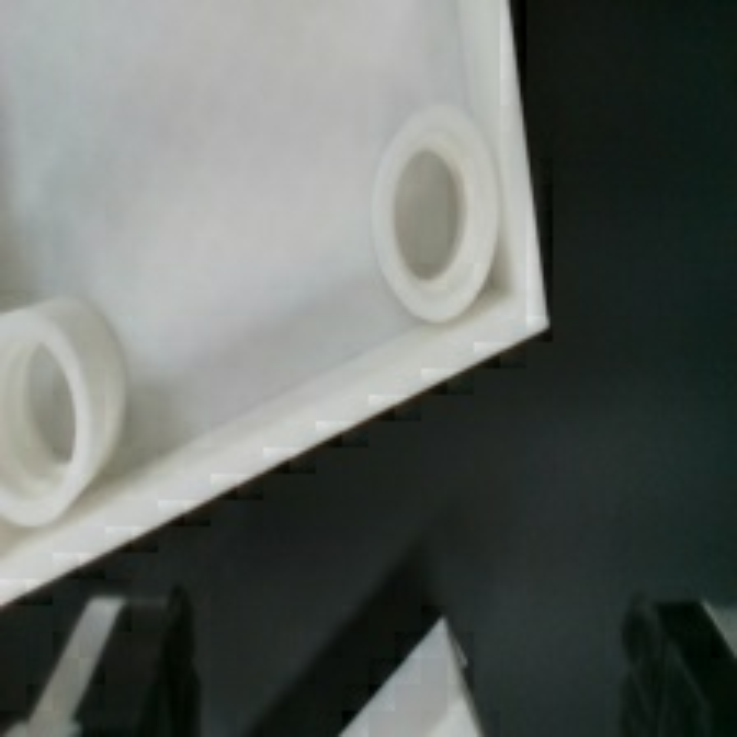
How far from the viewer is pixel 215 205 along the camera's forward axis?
0.162m

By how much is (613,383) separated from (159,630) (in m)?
0.154

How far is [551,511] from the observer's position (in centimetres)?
18.1

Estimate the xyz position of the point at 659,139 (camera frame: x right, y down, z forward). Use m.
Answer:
(0.095, -0.041, 0.173)

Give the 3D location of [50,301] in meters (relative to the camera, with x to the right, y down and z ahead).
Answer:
(-0.099, -0.011, 0.161)

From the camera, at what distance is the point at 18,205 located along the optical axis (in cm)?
15.7

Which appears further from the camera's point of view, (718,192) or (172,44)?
(718,192)

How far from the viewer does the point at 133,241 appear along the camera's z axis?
16.1 centimetres

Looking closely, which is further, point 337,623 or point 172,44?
point 337,623

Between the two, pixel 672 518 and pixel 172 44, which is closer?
pixel 172 44

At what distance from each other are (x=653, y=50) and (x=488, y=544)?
10.6cm

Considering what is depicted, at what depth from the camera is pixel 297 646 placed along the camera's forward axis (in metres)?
0.178

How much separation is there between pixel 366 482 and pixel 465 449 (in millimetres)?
34

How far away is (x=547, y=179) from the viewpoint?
0.560 feet

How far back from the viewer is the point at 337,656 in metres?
0.180

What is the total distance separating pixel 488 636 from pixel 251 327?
0.102 metres

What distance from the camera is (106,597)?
0.560 feet

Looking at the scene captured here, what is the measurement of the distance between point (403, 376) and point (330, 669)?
0.073m

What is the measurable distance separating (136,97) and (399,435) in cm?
10.1

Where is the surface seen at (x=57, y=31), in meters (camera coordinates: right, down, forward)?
(-0.093, -0.055, 0.153)

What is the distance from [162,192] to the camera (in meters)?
0.160
